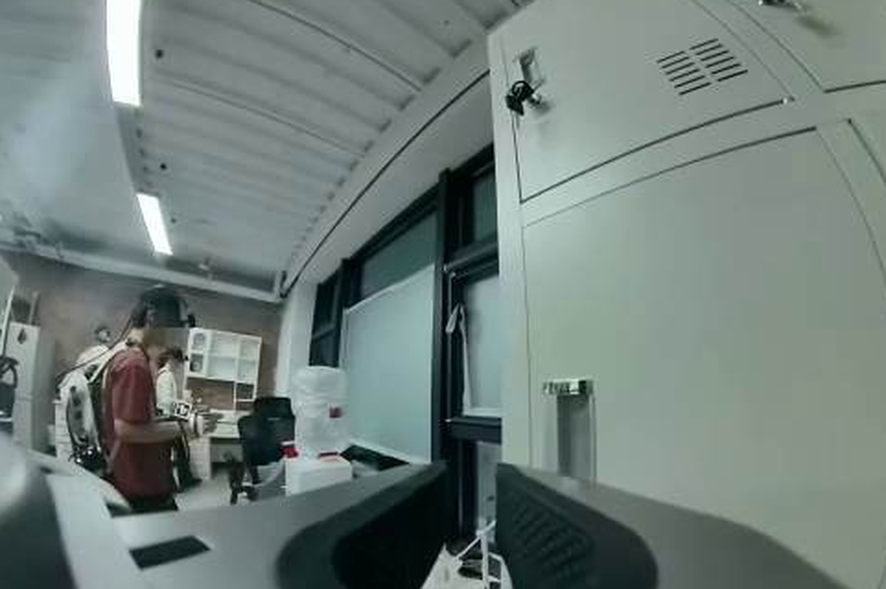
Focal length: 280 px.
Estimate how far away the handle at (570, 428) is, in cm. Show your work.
Physical span ≈ 3.4 cm
Edge pixels: (548, 429), (593, 428)
Span in the image = √((593 - 548)² + (429 - 428)²) = 45 px
Depth = focal length × physical span / span in the image = 280 × 3.4 / 45 = 21.2 cm
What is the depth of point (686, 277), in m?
0.16
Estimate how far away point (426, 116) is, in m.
1.36
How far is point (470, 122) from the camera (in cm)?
133.0
